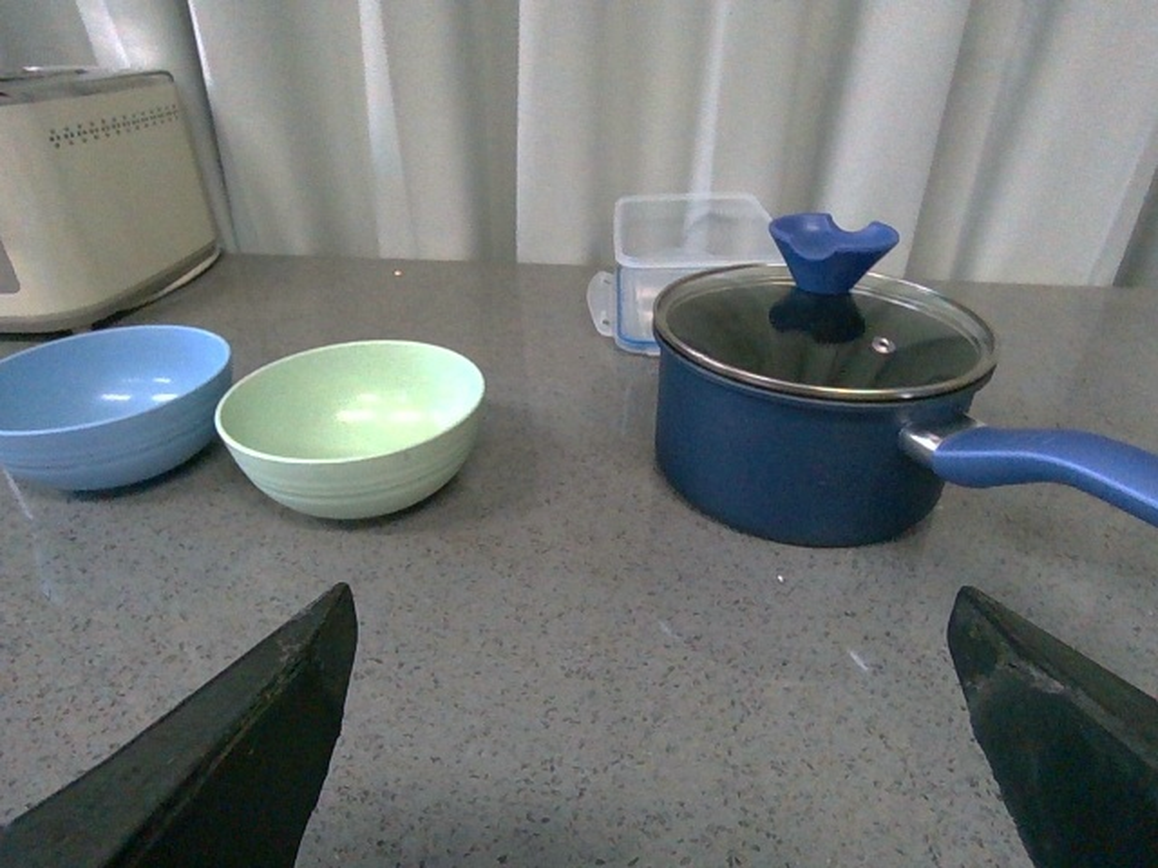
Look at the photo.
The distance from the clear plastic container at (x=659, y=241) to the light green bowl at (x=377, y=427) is 16 in.
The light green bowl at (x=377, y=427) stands 2 in high.
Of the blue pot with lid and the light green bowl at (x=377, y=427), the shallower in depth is the blue pot with lid.
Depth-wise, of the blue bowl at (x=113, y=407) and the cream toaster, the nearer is the blue bowl.
